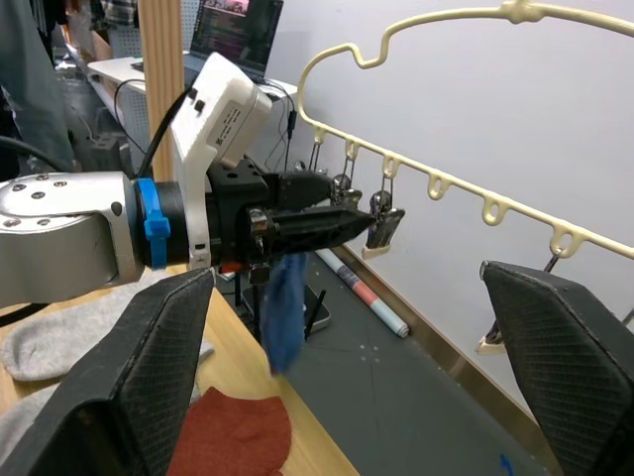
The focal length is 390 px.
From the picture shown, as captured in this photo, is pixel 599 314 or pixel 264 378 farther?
pixel 264 378

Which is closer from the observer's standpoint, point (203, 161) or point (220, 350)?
point (203, 161)

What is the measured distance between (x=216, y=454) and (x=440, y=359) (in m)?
1.00

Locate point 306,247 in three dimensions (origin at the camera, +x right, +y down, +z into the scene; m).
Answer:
(-0.006, 0.007, 0.230)

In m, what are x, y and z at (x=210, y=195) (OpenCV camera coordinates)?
(-0.054, -0.021, 0.198)

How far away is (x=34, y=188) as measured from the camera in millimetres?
181

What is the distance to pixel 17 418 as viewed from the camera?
0.975ft

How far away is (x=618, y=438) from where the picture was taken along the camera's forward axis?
6.0 centimetres

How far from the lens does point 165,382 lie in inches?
2.84

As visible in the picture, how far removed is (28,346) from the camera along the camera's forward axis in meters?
0.35

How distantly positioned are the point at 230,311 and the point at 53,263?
0.862ft

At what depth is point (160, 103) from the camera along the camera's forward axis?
0.47m

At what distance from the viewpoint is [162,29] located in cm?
42.6

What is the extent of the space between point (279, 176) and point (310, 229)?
0.04m

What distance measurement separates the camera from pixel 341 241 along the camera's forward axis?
0.24 metres

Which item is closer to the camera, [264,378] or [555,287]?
[555,287]
